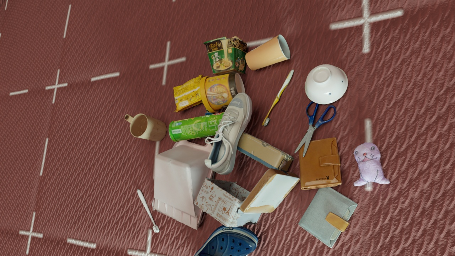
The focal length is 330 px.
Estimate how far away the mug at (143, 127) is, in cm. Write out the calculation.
Opposite edges: (124, 119), (166, 128)
Actual size parallel to the image plane ≈ 15.5 cm
Size in the image = √((166 - 124)² + (128 - 119)²) = 43 px
Distance from the camera = focal length · actual size / size in the image = 330 · 15.5 / 43 = 119.0 cm
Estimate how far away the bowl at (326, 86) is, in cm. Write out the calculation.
Opposite edges: (304, 84), (348, 84)
Actual size parallel to the image plane ≈ 11.8 cm
Size in the image = 348 - 304 = 44 px
Distance from the camera = focal length · actual size / size in the image = 330 · 11.8 / 44 = 88.5 cm
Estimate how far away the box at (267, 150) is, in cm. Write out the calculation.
Opposite edges: (239, 140), (289, 167)
Actual size parallel to the image plane ≈ 16.3 cm
Size in the image = √((289 - 239)² + (167 - 140)²) = 57 px
Distance from the camera = focal length · actual size / size in the image = 330 · 16.3 / 57 = 94.4 cm
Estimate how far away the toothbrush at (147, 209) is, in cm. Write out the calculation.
Opposite edges: (137, 189), (157, 232)
Actual size parallel to the image plane ≈ 16.8 cm
Size in the image = √((157 - 137)² + (232 - 189)²) = 47 px
Distance from the camera = focal length · actual size / size in the image = 330 · 16.8 / 47 = 118.0 cm
